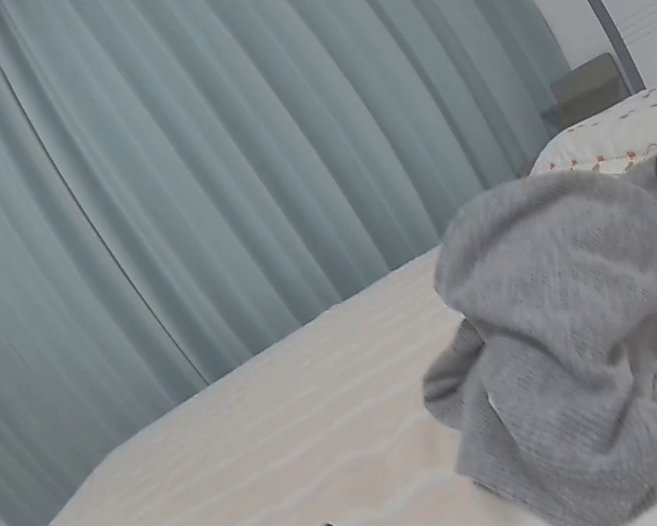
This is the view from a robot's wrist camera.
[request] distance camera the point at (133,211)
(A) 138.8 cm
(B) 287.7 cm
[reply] (A) 138.8 cm
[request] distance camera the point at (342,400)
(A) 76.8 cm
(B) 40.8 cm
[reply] (B) 40.8 cm
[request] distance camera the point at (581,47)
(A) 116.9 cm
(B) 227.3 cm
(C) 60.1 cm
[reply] (A) 116.9 cm
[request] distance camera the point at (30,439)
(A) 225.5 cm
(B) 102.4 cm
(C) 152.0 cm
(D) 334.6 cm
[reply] (C) 152.0 cm
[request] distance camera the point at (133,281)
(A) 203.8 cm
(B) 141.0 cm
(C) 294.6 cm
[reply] (B) 141.0 cm
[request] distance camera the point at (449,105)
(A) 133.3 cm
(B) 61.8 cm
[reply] (A) 133.3 cm
